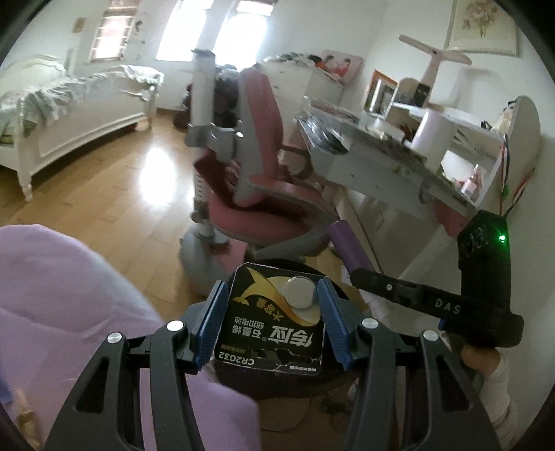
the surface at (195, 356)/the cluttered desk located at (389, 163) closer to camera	The surface at (195, 356).
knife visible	No.
